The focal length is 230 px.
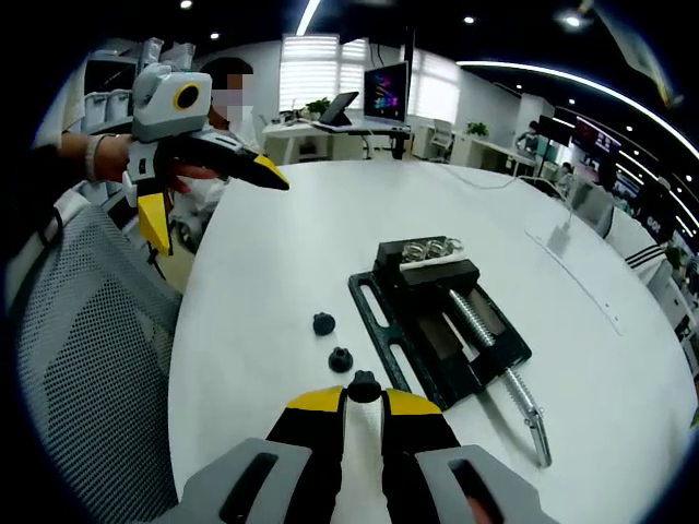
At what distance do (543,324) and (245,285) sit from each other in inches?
13.14

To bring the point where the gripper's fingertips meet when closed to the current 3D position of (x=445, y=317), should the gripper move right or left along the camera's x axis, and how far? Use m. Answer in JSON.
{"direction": "right", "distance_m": 0.065}

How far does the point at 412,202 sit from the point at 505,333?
1.003 ft

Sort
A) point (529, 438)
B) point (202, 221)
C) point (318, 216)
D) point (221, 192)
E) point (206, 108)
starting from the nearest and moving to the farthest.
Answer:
point (529, 438) < point (206, 108) < point (318, 216) < point (221, 192) < point (202, 221)

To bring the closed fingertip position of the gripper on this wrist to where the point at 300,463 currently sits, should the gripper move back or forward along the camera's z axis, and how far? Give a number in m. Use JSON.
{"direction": "back", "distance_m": 0.081}

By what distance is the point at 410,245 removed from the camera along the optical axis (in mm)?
212

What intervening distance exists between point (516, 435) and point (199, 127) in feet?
1.287

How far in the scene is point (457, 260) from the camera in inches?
7.76

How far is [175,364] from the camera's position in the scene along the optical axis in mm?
140

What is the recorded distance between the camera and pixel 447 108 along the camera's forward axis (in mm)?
3593

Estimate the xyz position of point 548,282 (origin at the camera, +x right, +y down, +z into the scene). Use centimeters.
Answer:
(28.4, 0.6, 26.4)

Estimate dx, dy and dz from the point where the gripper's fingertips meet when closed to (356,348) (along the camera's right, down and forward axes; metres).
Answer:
(-0.007, -0.006, 0.051)

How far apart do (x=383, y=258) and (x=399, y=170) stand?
0.466 meters

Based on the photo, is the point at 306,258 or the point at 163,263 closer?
the point at 306,258

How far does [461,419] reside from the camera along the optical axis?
133 mm

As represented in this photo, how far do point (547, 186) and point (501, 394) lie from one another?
4.319 m

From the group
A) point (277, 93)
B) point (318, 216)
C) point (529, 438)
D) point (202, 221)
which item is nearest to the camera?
point (529, 438)

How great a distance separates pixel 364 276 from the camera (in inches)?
9.05

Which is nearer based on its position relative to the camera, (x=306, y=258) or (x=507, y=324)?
(x=507, y=324)

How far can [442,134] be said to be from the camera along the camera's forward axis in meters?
3.482

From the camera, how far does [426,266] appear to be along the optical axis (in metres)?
0.188

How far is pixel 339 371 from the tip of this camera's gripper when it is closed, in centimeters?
3.9

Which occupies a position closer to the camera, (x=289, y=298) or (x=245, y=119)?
(x=289, y=298)

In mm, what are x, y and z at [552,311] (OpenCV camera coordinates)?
(246, 43, 220)

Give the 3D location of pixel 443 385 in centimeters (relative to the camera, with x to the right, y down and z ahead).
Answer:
(5.7, 7.3, 13.8)

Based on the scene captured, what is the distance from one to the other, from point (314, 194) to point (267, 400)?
1.158ft

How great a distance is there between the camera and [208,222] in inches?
26.93
